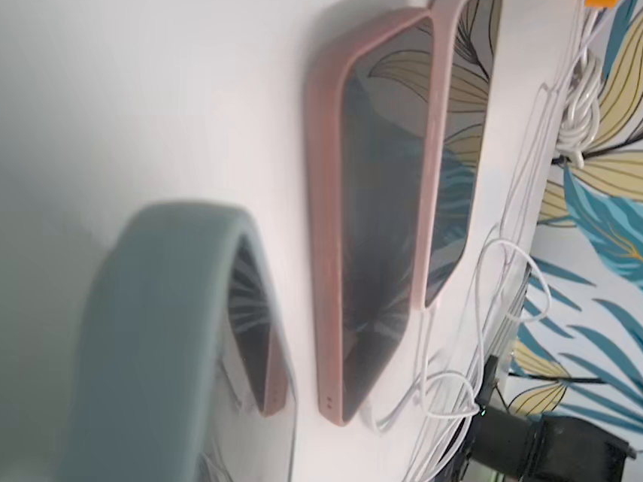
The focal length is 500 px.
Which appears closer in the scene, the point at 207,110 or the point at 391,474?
the point at 207,110

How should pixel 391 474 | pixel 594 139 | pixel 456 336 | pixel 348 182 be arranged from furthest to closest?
pixel 594 139
pixel 456 336
pixel 391 474
pixel 348 182

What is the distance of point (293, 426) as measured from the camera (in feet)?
0.63

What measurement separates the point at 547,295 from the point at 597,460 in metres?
0.36

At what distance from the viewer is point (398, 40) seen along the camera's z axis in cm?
15.7

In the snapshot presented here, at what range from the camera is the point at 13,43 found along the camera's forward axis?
70 mm

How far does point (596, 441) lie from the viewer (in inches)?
20.30

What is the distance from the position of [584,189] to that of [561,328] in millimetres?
220

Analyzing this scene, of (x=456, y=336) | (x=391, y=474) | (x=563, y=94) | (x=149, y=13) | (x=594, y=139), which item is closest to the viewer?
(x=149, y=13)

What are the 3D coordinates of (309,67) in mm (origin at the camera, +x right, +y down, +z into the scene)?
(-4, -44, 140)

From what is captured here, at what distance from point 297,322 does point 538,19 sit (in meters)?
0.34

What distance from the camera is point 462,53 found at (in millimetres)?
213

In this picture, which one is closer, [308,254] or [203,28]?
[203,28]

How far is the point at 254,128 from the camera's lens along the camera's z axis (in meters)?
0.12

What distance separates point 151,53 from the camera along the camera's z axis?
90mm

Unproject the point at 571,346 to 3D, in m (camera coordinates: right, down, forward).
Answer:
(0.395, 0.159, 0.841)

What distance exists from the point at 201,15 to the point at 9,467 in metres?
0.09

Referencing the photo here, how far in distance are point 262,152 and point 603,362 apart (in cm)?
85.1

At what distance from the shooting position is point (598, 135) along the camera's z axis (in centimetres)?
71.4

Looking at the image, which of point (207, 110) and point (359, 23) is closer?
point (207, 110)

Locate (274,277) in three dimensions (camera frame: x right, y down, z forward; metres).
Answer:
(-0.015, 0.011, 0.153)

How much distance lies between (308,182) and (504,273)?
0.46m

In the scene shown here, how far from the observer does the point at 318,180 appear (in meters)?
0.15
